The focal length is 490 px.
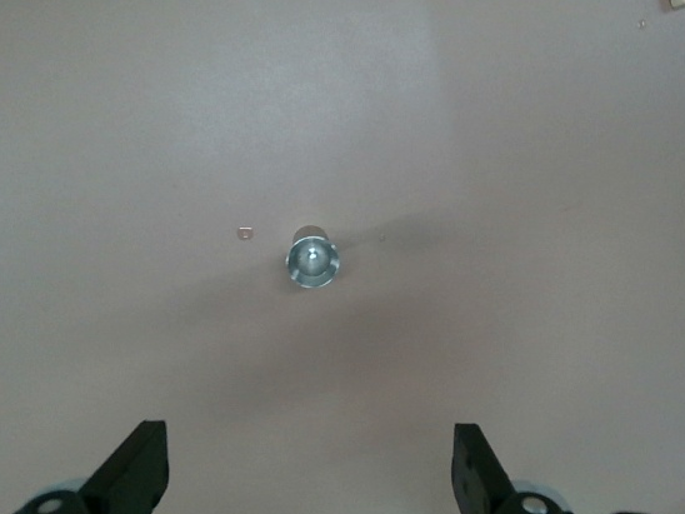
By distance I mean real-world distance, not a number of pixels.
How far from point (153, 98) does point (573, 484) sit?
705mm

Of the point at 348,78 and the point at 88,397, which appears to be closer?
the point at 348,78

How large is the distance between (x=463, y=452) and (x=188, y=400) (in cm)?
49.2

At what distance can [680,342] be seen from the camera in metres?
0.62

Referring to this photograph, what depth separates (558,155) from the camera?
561mm

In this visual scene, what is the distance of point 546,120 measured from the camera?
55.3 centimetres

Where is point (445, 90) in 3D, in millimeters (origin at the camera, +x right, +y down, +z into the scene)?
(115, -186, 536)

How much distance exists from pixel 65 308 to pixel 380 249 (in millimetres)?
361

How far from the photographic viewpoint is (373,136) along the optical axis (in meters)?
0.54

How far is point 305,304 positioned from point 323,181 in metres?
0.14

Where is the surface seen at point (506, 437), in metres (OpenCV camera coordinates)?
(0.210, 0.230, 0.620)

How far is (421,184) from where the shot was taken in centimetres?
55.2

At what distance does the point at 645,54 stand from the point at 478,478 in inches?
23.88

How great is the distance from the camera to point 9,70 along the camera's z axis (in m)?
0.49

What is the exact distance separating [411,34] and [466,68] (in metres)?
0.07

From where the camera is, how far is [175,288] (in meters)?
0.55

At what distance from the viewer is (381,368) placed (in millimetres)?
588

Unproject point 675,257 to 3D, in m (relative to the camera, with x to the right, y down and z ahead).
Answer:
(0.416, 0.000, 0.598)

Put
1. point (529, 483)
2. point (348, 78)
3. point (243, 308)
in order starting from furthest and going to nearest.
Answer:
1. point (529, 483)
2. point (243, 308)
3. point (348, 78)

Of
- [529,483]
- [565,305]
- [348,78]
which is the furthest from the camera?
[529,483]

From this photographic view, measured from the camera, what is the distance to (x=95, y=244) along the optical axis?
1.739 feet

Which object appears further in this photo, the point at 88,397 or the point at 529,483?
the point at 529,483

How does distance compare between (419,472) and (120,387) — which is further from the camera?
(419,472)
